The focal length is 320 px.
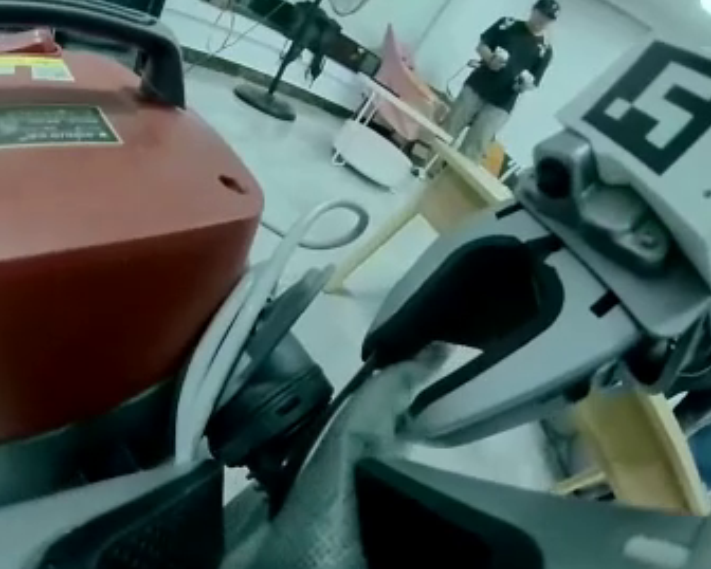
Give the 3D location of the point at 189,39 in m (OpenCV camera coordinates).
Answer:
(-0.983, -1.613, 1.589)

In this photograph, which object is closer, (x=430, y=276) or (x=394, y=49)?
(x=430, y=276)

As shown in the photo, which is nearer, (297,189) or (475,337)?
(475,337)

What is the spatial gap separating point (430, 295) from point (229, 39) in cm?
245.6

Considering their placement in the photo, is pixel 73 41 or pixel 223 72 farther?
pixel 223 72

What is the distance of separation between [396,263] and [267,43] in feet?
6.30

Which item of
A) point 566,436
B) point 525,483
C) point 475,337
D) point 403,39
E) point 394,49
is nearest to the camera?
point 475,337

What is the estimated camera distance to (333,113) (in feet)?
9.03

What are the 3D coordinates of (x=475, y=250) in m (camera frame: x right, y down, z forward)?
(0.058, -0.017, 0.155)

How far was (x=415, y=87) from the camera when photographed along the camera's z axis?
7.388ft

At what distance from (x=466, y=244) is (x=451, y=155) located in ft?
1.78

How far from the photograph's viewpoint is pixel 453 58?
2900 millimetres

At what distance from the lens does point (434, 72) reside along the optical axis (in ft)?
9.60

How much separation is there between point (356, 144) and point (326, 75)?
1.27m

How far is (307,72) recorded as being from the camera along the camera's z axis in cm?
229.6

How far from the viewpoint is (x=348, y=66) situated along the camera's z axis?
263.7cm

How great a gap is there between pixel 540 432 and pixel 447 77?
130.95 inches

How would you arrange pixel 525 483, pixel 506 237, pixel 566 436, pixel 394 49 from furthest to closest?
pixel 394 49
pixel 566 436
pixel 525 483
pixel 506 237

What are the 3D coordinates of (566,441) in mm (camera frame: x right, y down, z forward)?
(891, 620, 1156)

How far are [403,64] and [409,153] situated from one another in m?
0.84

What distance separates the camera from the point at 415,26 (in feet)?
8.72

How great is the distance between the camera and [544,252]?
140 millimetres

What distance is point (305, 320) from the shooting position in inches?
29.90
